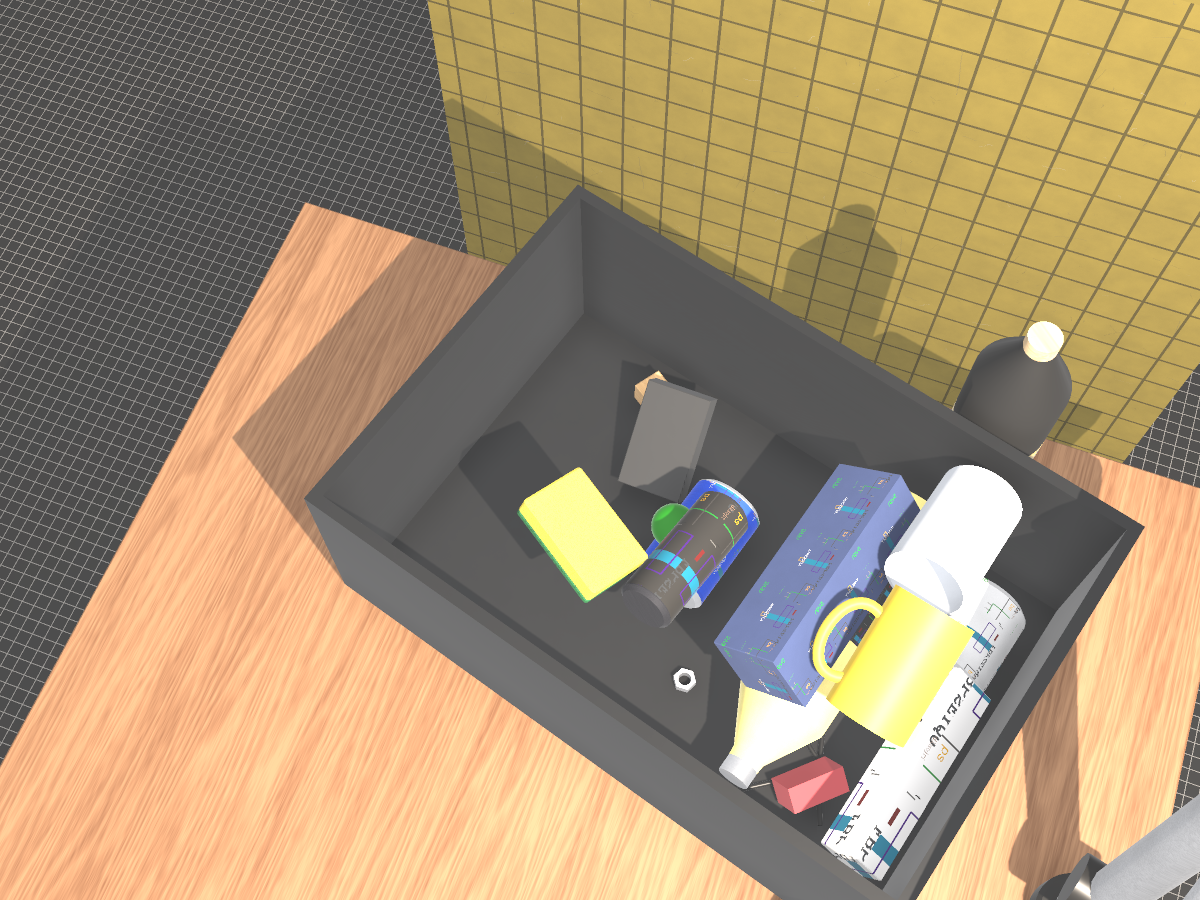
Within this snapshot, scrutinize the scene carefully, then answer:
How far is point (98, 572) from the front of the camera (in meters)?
2.47

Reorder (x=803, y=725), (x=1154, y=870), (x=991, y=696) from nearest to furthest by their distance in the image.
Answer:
(x=1154, y=870), (x=803, y=725), (x=991, y=696)

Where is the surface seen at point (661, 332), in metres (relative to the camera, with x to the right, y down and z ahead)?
(0.063, -0.121, 1.526)

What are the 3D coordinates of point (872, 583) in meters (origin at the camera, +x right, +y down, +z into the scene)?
(0.240, 0.117, 1.306)

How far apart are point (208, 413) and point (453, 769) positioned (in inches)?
18.27

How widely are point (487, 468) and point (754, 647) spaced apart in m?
0.40

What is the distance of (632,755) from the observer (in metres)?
1.27

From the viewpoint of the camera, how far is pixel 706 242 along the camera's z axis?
212.1 cm

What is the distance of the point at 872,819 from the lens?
4.105 feet

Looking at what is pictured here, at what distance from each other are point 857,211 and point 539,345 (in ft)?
1.93

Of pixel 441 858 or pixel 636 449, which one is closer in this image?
pixel 441 858

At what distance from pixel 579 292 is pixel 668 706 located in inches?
17.34

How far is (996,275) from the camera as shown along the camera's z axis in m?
1.94

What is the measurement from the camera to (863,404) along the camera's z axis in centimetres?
138.1

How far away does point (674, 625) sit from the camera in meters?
1.46

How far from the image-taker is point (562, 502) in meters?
1.31

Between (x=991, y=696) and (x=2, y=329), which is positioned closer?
(x=991, y=696)
